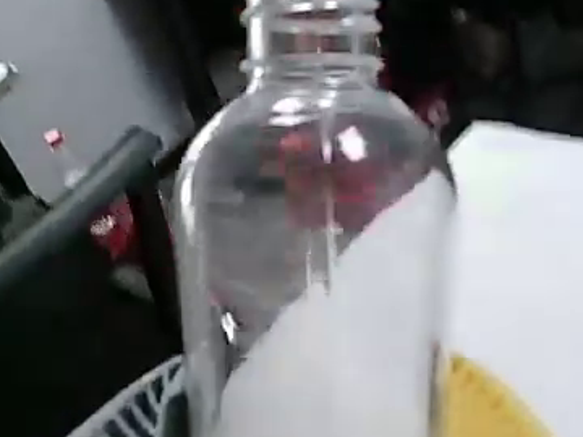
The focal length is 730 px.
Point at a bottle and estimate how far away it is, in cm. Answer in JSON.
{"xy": [314, 199], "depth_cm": 10.4}
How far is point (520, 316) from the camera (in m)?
0.579
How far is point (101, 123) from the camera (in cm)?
226.2
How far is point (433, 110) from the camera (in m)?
2.022
